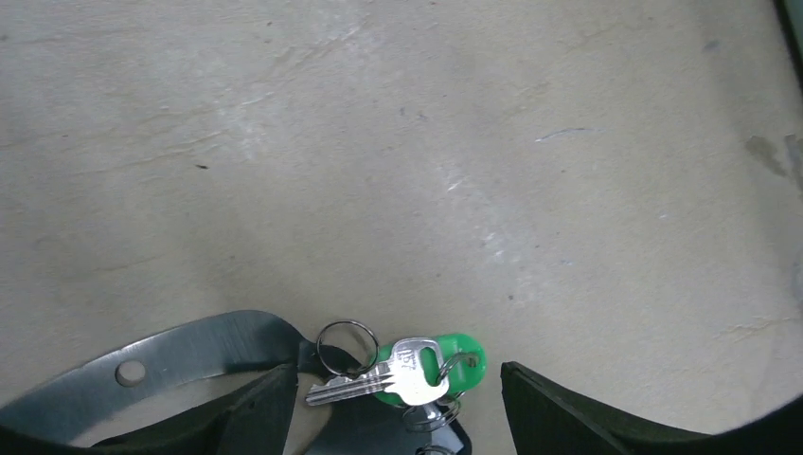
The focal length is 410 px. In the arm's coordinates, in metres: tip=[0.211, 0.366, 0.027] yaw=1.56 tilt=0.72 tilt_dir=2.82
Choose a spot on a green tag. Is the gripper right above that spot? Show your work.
Green tag: pixel (455, 343)
Where the gripper would land: (395, 295)
Error right in the picture ≈ 0.020 m
Error up in the picture ≈ -0.016 m
Picture right, in the arm's axes = (cos(yaw), sin(yaw)) = (cos(1.56), sin(1.56)) = (0.011, 1.000)
Picture up, in the arm's axes = (-sin(yaw), cos(yaw)) = (-1.000, 0.011)
Move = error right × picture right + error up × picture up = 0.020 × (0.011, 1.000) + (-0.016) × (-1.000, 0.011) = (0.016, 0.020) m
New position = tip + move = (0.211, 0.366) + (0.016, 0.020) = (0.227, 0.386) m
Length of the move = √(0.016² + 0.020²) = 0.026 m
Lined up (within 0.02 m)? 0.026 ≥ 0.02, so no
